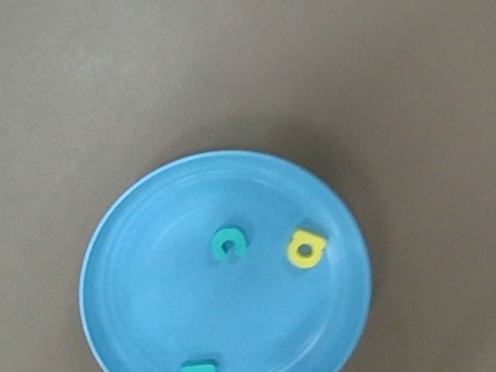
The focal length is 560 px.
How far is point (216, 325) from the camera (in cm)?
39.9
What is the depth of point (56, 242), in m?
0.380
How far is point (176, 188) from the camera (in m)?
0.374
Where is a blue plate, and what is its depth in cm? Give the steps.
Location: (216, 332)
Opposite edges: (80, 289), (369, 289)
Size in pixels = 369 - 80 = 289 px
Real size ~ 19.8 cm
Distance = focal length * real size / size in pixels = 560 * 19.8 / 289 = 38.4 cm
